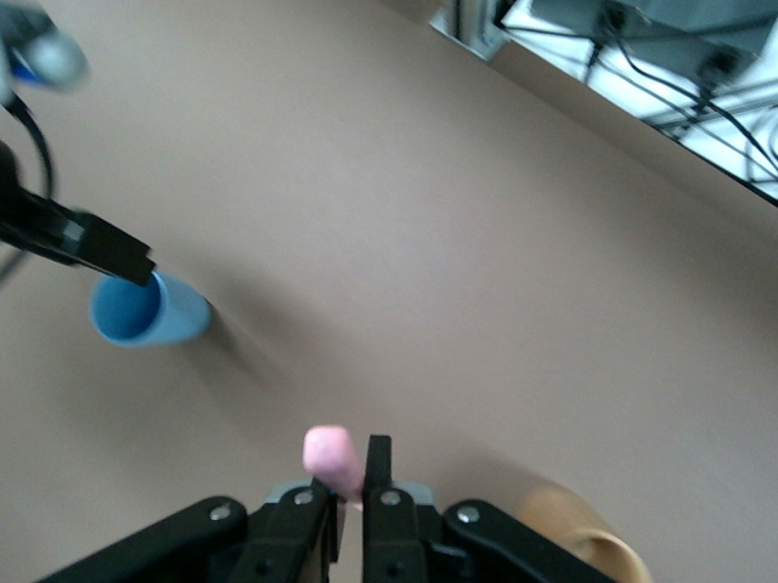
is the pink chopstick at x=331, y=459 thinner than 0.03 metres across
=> yes
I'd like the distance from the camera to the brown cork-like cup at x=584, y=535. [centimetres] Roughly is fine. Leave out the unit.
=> 35
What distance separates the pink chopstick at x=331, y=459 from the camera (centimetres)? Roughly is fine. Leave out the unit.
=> 12
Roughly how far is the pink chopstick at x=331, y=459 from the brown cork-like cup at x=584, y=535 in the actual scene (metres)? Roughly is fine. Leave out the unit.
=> 0.31
